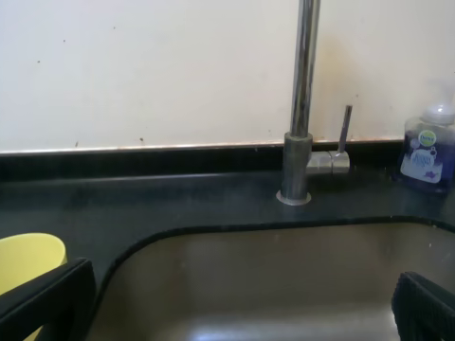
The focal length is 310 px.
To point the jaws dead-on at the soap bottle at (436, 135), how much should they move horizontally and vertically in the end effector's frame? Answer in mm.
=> Right by 269 millimeters / down by 86 millimeters
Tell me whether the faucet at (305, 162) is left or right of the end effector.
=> Right
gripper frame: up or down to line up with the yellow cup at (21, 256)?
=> Down
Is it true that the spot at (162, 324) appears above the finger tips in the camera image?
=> No
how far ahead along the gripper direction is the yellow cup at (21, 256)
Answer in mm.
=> Approximately 107 millimeters
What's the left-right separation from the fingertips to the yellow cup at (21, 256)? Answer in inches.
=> Left by 6.9 inches
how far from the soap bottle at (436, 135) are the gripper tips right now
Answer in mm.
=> Approximately 450 millimeters
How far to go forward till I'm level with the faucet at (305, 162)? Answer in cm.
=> Approximately 29.4 centimeters
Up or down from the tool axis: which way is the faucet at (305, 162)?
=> Down
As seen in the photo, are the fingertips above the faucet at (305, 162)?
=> No
